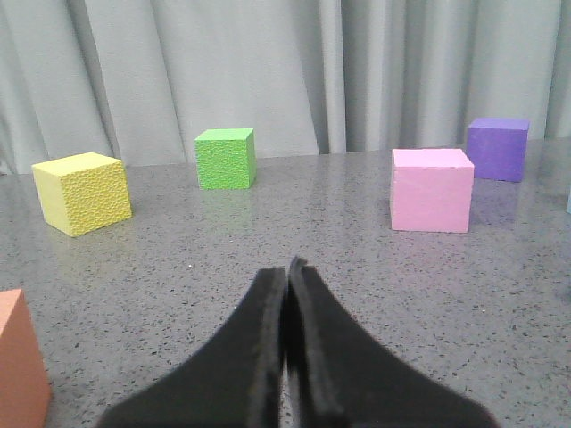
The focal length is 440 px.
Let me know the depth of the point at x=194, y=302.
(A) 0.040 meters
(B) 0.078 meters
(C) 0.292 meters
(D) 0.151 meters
C
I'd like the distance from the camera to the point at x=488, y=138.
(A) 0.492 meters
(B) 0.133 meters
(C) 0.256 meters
A
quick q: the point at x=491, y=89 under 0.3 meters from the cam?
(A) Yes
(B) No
B
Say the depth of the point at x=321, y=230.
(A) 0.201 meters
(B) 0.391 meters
B
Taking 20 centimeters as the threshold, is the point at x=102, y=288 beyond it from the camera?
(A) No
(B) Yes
B
